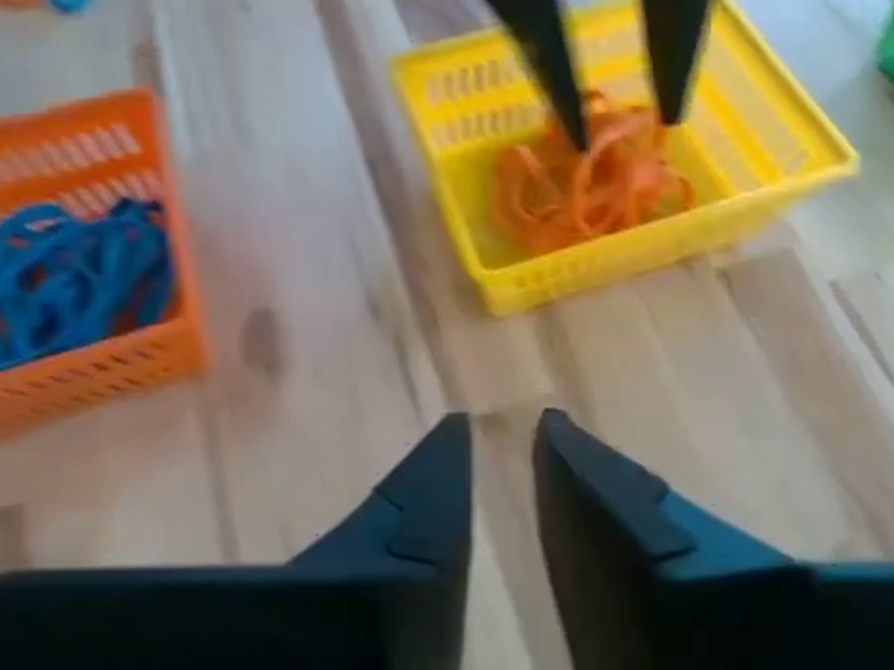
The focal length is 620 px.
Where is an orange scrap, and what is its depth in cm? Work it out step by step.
Location: (576, 197)
Endpoints: (494, 198), (662, 142)
Size in pixels = sqrt((662 - 494)^2 + (198 - 142)^2) = 177 px
Physical size ≈ 7.6 cm
Depth = focal length * physical size / size in pixels = 620 * 7.6 / 177 = 26.6 cm
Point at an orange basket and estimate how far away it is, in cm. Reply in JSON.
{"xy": [76, 155], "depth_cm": 24.9}
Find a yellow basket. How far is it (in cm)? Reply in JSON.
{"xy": [761, 150], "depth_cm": 25.8}
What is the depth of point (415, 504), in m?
0.069
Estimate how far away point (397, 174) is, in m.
0.293
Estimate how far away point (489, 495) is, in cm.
23.0
